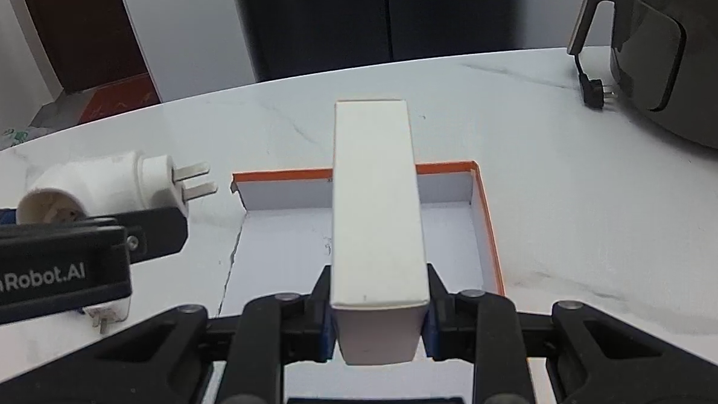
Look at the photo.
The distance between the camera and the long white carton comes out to 0.11 m.
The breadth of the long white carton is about 0.02 m.
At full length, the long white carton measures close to 0.08 m.
